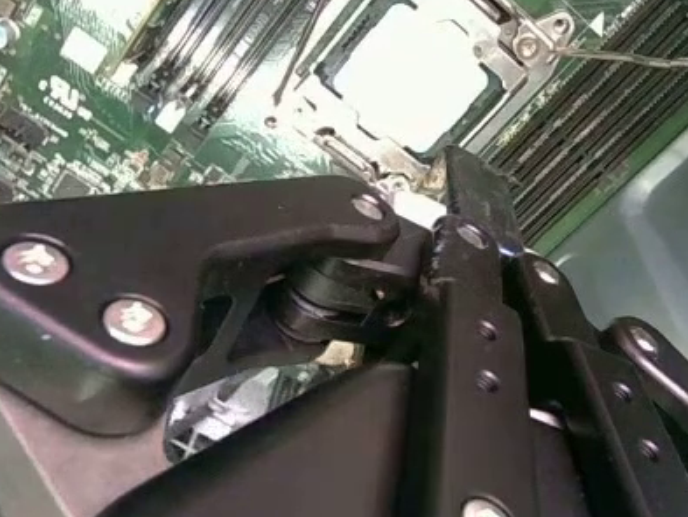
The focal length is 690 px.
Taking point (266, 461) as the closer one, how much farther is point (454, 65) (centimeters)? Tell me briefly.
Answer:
Measured from the camera, point (454, 65) sits behind point (266, 461) by 16.9cm.
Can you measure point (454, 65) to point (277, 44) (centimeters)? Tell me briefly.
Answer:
The straight-line distance between point (454, 65) and point (277, 44) is 6.3cm.
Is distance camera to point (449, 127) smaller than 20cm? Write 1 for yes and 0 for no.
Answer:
0
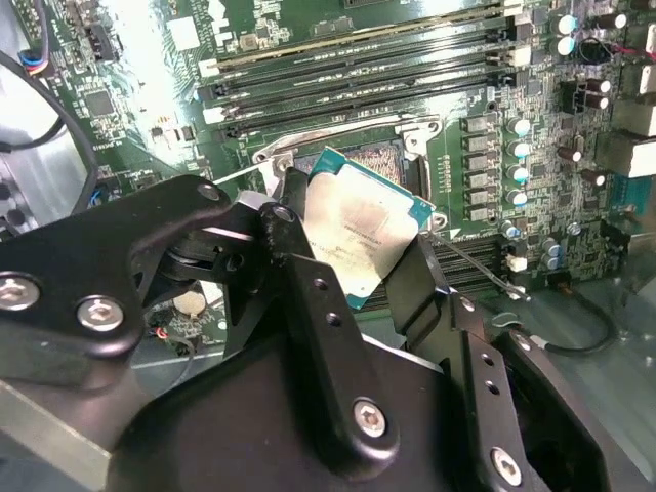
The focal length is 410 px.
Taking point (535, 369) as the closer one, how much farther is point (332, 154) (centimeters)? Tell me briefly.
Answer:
Measured from the camera, point (332, 154) sits behind point (535, 369) by 3.2cm.
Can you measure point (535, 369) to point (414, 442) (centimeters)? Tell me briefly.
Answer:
The straight-line distance between point (535, 369) and point (414, 442) is 5.0cm.
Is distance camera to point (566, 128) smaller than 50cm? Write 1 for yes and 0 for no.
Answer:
1
